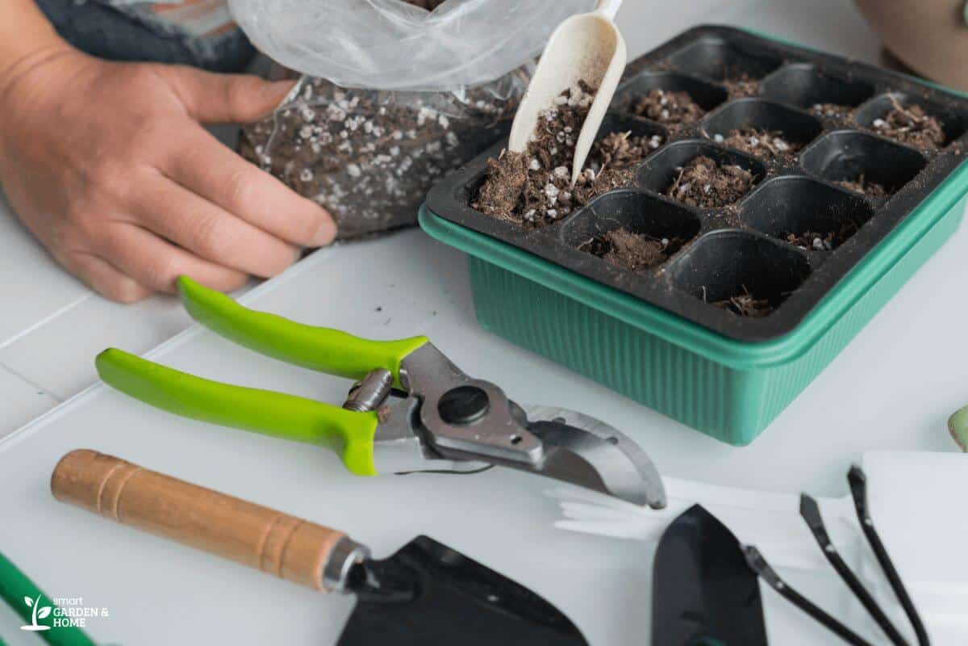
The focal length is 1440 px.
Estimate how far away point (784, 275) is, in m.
0.495
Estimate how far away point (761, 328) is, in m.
0.449
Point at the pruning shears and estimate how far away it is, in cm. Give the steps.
Position in the image: (386, 408)
Opposite edges: (107, 350), (657, 474)
Span in pixels = sqrt((657 - 107)**2 + (474 - 350)**2) = 564 px
Actual span ~ 18.7 cm
Depth = focal length * actual span / span in pixels = 1440 * 18.7 / 564 = 47.7 cm
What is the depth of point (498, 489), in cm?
48.5
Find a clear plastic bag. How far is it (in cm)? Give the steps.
Position in the image: (378, 145)
Opposite edges: (245, 157), (512, 116)
Span in pixels = sqrt((512 - 245)**2 + (157 - 116)**2) = 270 px
Actual span ~ 10.8 cm
Depth = focal length * actual span / span in pixels = 1440 * 10.8 / 270 = 57.6 cm
